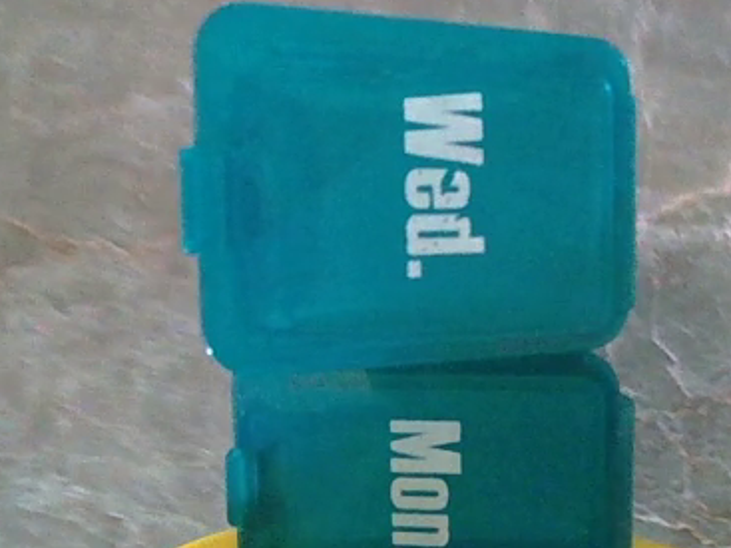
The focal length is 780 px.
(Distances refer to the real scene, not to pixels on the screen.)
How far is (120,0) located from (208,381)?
0.337ft

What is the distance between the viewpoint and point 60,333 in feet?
0.69

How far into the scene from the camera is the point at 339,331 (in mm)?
75

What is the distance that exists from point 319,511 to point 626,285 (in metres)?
0.04

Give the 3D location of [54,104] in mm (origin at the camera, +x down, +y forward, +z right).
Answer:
(-45, 218, -82)

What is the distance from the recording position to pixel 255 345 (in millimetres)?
77

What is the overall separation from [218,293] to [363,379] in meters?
0.02

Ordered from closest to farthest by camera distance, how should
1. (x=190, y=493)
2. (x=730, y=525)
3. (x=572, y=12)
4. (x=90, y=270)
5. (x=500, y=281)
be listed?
(x=500, y=281) → (x=730, y=525) → (x=572, y=12) → (x=190, y=493) → (x=90, y=270)

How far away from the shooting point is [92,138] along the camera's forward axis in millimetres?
210

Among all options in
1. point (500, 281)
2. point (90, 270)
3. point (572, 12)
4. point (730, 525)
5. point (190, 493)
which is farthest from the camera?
point (90, 270)

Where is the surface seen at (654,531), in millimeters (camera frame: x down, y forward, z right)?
(46, 135, 52)

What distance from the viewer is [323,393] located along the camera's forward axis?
77 millimetres

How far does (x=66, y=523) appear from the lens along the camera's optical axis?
0.661ft

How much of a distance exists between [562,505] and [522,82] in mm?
40

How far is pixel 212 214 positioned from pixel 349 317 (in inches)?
0.65

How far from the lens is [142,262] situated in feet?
0.65

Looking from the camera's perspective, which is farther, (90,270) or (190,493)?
(90,270)

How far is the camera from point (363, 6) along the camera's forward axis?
175 mm

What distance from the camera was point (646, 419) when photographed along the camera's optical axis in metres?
0.14

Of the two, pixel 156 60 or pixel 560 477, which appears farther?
pixel 156 60

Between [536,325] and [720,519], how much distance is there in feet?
0.27

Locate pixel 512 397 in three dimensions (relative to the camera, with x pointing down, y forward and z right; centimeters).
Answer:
(1.2, 7.3, 1.4)
